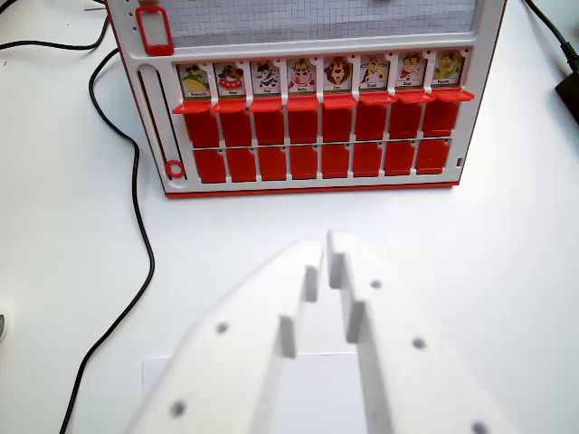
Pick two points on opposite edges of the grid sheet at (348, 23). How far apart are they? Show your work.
True size ≈ 23.7 cm
Edge pixels: (171, 23), (472, 23)
Size in the image = 472 - 171 = 301 px
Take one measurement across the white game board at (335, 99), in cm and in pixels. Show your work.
True size ≈ 30.3 cm
Edge pixels: (135, 99), (482, 99)
Size in the image = 482 - 135 = 347 px
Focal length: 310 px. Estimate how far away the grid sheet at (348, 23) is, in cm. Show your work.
Distance from the camera = focal length * true size / size in the image = 310 * 23.7 / 301 = 24.4 cm
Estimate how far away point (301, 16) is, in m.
0.246
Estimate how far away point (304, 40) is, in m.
0.255
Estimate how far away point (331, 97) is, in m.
0.277
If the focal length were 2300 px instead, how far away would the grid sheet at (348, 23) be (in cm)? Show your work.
Distance from the camera = focal length * true size / size in the image = 2300 * 23.7 / 301 = 181.1 cm
